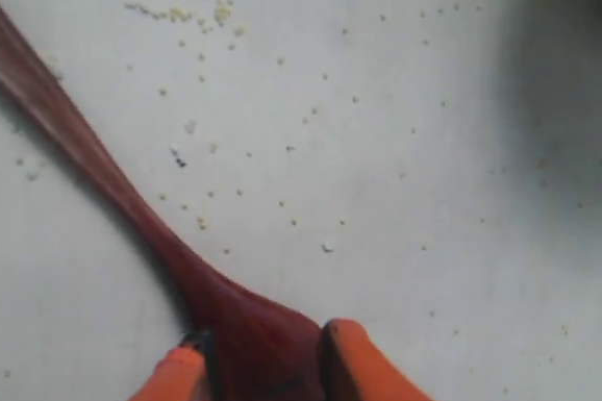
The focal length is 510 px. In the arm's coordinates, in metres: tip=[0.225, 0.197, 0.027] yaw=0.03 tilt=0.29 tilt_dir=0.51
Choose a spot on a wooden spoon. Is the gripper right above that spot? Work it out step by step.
Wooden spoon: pixel (93, 156)
Spot straight below the gripper: (248, 328)
Gap right in the picture ≈ -0.039 m
Gap up in the picture ≈ 0.047 m
Picture right, in the arm's axes = (cos(yaw), sin(yaw)) = (cos(0.03), sin(0.03)) = (1.000, 0.030)
Picture up, in the arm's axes = (-sin(yaw), cos(yaw)) = (-0.030, 1.000)
Move = gap right × picture right + gap up × picture up = -0.039 × (1.000, 0.030) + 0.047 × (-0.030, 1.000) = (-0.040, 0.046) m
Target = tip + move = (0.225, 0.197) + (-0.040, 0.046) = (0.185, 0.243) m
Distance to move = √((-0.040)² + 0.046²) = 0.061 m
Lined up (within 0.02 m)? 0.061 ≥ 0.02, so no
